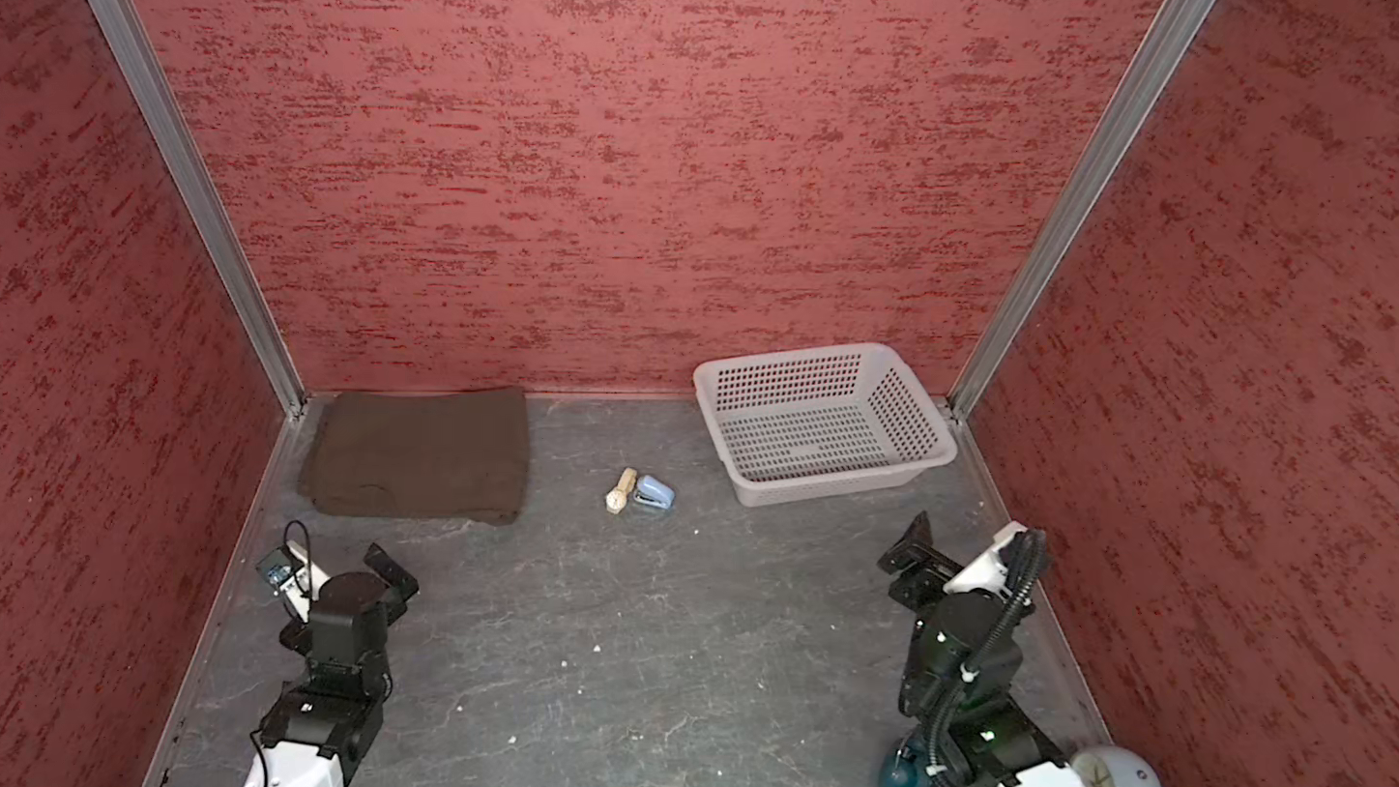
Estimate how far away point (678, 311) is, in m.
1.129
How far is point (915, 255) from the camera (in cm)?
105.0
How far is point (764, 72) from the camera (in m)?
0.846
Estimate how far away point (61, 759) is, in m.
0.732
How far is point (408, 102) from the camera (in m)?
0.875
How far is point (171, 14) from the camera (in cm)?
80.6
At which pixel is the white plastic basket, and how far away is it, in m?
(857, 411), 1.214 m
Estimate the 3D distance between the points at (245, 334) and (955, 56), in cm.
107.4
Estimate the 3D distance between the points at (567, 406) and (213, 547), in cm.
59.5
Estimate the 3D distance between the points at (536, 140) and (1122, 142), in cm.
75.4
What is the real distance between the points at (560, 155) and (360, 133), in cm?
26.1
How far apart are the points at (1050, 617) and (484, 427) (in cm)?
91.9
